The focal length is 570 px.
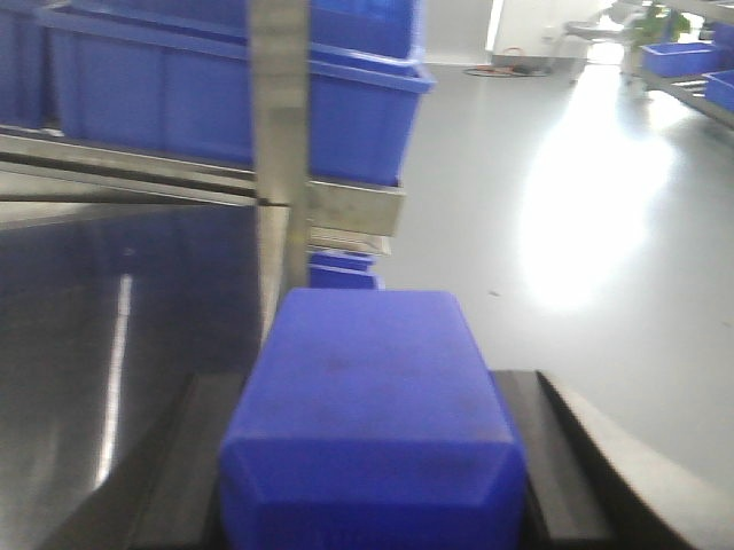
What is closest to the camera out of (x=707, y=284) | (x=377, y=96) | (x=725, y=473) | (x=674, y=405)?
(x=377, y=96)

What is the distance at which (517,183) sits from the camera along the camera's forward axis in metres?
2.690

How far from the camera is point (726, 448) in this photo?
1.281m

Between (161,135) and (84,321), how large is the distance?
0.321 meters

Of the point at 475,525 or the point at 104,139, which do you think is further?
the point at 104,139

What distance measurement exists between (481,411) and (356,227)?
0.689 m

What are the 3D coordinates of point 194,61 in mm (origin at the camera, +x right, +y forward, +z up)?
(-203, 681, 233)

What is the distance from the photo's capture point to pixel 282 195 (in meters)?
0.691

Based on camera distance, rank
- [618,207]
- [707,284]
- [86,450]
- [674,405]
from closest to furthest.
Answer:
[86,450], [674,405], [707,284], [618,207]

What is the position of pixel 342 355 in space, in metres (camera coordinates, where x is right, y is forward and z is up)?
(-0.004, 0.096, -0.017)

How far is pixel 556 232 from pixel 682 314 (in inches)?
23.94

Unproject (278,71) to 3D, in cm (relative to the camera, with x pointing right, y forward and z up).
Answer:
(-9.4, 61.9, 20.1)

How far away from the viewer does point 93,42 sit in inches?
26.22

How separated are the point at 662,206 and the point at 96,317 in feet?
8.186

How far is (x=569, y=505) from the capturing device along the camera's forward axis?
7.6cm

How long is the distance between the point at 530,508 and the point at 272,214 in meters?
0.622

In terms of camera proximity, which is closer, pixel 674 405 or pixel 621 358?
pixel 674 405

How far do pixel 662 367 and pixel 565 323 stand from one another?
279 millimetres

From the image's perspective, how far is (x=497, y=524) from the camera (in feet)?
0.231

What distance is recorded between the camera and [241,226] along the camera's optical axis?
25.68 inches

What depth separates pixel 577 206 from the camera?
96.53 inches

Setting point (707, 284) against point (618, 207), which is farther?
point (618, 207)

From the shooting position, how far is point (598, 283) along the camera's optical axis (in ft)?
6.254
